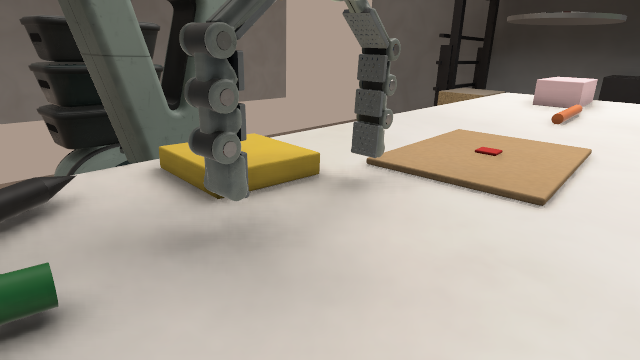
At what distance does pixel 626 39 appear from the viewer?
3432 millimetres

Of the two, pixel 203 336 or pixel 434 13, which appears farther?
pixel 434 13

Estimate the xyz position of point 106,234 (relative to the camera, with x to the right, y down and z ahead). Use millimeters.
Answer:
(-109, 28, 203)

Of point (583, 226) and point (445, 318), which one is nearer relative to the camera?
point (445, 318)

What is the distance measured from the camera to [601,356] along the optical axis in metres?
0.13

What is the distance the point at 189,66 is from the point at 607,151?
64.3 cm

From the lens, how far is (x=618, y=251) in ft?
0.67

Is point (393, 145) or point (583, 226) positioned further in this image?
point (393, 145)

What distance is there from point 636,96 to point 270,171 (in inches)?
140.05

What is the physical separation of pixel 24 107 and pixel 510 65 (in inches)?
200.33

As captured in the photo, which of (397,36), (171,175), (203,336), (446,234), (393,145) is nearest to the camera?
(203,336)

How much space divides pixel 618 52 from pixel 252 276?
14.428 ft

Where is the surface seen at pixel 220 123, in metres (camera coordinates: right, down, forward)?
(-0.046, -0.026, 0.186)

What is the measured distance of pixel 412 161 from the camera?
0.33 m

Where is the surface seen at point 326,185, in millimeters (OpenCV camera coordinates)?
(5, 4, 287)

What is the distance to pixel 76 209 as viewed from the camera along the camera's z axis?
0.23 metres

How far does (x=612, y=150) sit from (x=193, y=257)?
17.63 inches

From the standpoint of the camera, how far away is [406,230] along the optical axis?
219 mm

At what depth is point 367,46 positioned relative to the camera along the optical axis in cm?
27.7

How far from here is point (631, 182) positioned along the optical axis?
31.7cm

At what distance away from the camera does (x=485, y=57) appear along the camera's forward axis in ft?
13.01

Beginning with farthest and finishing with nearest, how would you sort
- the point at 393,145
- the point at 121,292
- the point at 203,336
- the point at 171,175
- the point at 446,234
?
the point at 393,145 → the point at 171,175 → the point at 446,234 → the point at 121,292 → the point at 203,336

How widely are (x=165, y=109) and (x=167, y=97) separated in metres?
0.07
